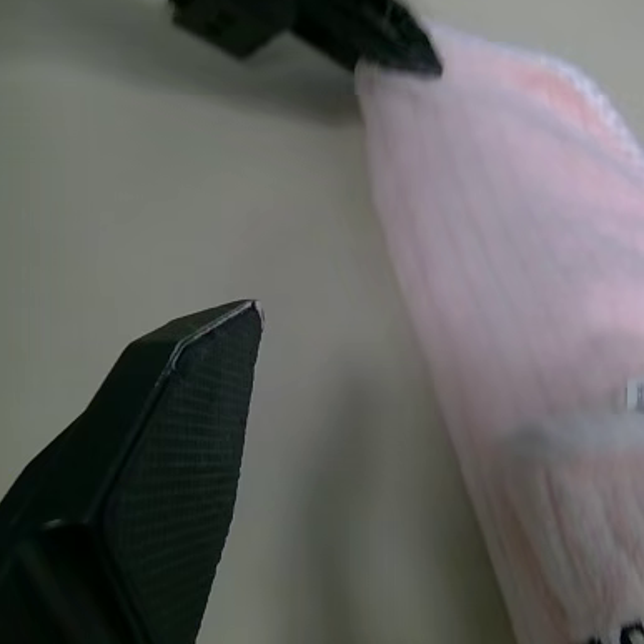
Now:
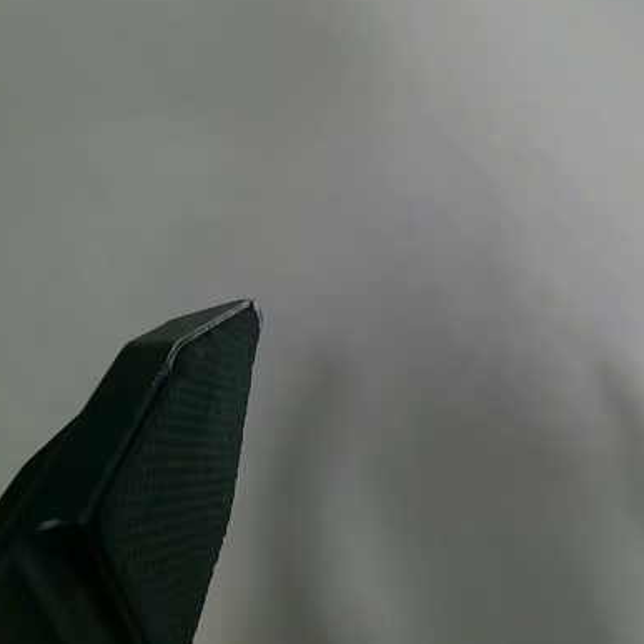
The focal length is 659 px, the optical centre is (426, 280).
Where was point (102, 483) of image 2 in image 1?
on the gripper
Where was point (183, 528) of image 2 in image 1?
on the gripper
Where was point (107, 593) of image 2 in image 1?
on the gripper
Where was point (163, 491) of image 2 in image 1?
on the gripper
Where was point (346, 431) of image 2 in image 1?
[428, 596]
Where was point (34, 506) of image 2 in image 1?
on the gripper
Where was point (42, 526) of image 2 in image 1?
on the gripper
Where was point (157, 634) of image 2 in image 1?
on the gripper
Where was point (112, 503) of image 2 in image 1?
on the gripper
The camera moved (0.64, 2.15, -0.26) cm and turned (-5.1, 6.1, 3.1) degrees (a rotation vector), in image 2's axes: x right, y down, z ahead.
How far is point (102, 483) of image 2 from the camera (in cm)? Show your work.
Same point in image 1: it moves with the camera, so can't triangulate
Depth by eye ≈ 5.8 cm
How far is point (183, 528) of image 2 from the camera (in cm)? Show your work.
Same point in image 1: it moves with the camera, so can't triangulate
Depth by eye ≈ 7.2 cm
